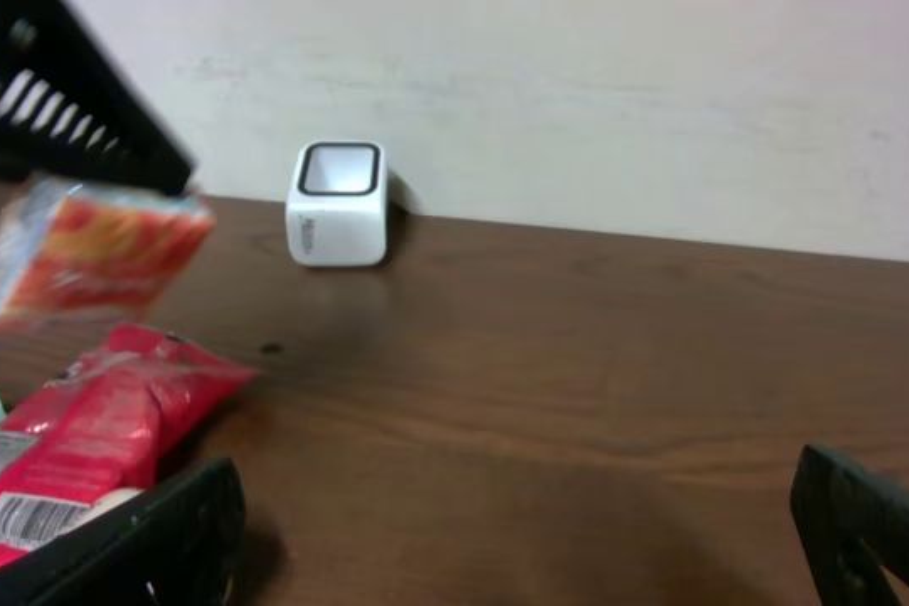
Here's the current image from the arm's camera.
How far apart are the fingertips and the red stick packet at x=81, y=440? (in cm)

27.2

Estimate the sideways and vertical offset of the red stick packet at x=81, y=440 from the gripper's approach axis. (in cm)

left 21.0 and down 10.1

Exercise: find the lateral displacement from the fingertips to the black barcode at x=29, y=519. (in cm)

left 20.7

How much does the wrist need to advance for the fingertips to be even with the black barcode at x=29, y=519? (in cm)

10.0

